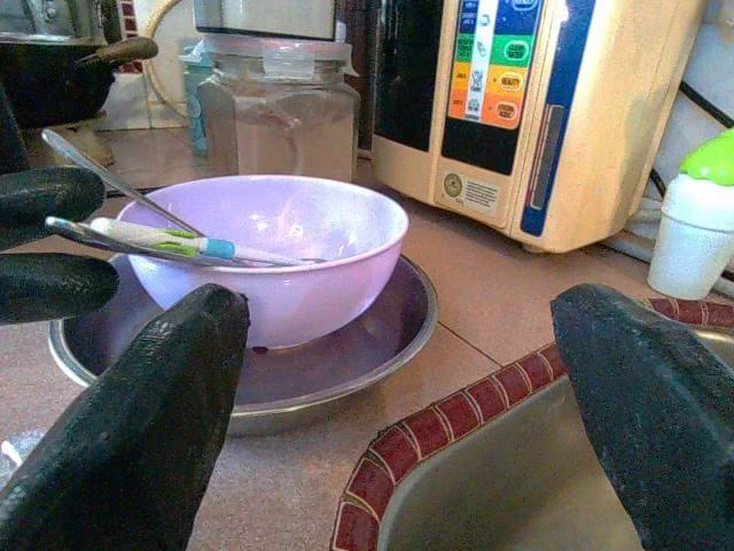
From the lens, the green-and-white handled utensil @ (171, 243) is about 167 mm away.
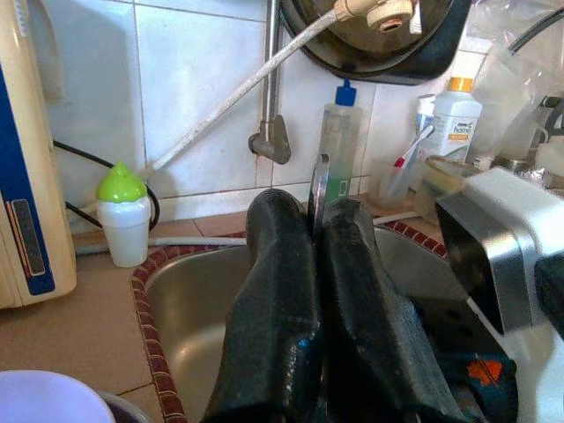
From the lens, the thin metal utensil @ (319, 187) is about 93 mm away.
